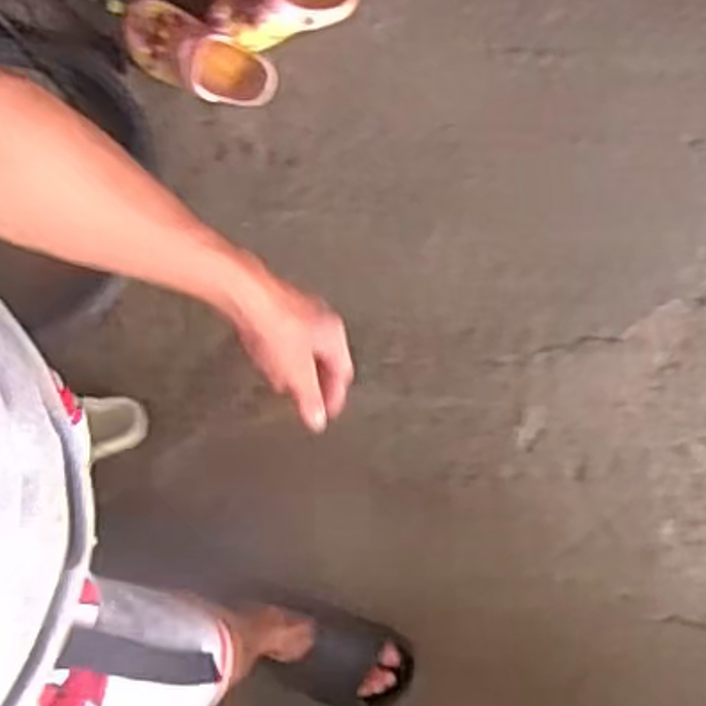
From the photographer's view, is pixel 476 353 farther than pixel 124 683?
Yes

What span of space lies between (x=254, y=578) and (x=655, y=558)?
0.548 metres

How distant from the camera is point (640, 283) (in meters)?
1.520

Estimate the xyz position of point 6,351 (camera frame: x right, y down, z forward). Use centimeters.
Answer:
(-18.3, -0.1, 53.0)

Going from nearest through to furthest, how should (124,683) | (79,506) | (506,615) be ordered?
(79,506)
(124,683)
(506,615)

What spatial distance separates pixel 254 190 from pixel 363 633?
64.8 centimetres

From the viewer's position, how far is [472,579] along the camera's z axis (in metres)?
1.432

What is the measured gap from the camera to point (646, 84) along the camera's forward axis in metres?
1.600

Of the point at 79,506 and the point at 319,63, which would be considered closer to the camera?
the point at 79,506

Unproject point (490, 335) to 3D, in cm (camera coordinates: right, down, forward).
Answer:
(19.6, -2.7, 149.2)

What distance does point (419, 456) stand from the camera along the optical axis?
1452mm

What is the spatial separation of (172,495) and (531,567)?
1.667ft

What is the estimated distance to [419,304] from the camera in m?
1.497

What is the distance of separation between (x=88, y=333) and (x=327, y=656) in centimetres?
54.8

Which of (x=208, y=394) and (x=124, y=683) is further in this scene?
(x=208, y=394)

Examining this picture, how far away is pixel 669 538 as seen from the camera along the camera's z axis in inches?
57.22

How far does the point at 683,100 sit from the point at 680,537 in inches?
25.65

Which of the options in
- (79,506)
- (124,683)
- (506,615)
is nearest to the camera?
(79,506)

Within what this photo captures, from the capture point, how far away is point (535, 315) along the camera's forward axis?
1504mm

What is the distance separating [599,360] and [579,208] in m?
0.234

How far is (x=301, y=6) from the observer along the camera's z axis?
1.537 m

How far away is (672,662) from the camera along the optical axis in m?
1.428

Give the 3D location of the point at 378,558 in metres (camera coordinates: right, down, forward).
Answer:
(0.033, 0.282, 1.435)
